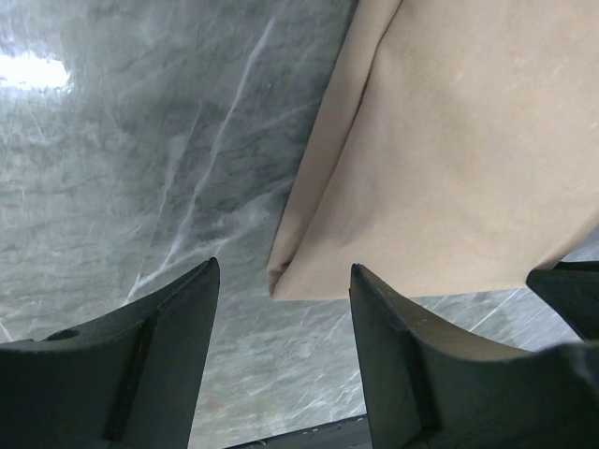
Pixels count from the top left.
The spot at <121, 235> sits 14.8 centimetres from the camera.
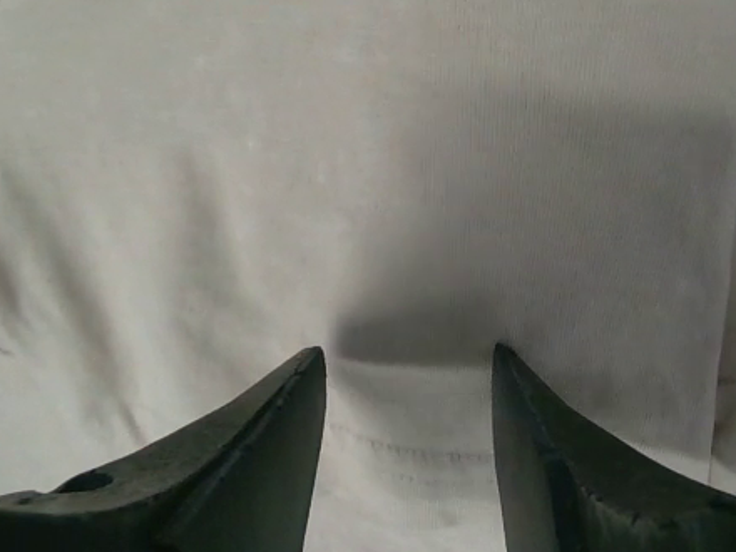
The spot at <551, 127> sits 11.6 centimetres from the camera.
